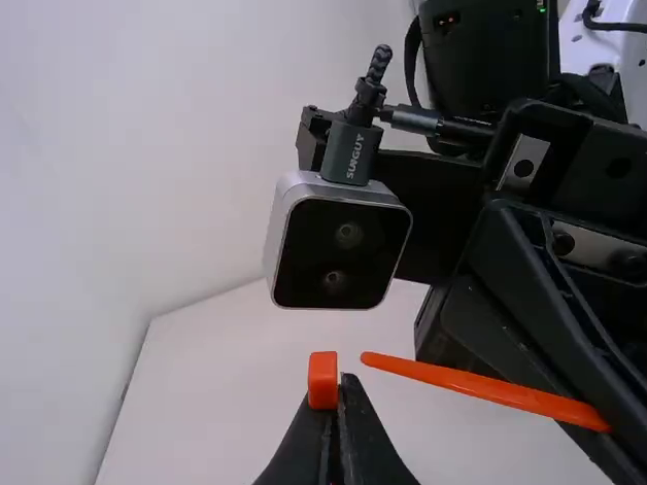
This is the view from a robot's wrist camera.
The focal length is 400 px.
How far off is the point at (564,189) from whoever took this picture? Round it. Roughly 12 centimetres
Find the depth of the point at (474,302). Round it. Roughly 12 centimetres
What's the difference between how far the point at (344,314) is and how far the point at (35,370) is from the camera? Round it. Roughly 17 centimetres
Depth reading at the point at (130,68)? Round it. Roughly 75 centimetres
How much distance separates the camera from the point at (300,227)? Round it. Roughly 12 centimetres
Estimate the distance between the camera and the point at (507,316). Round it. Roughly 11 centimetres
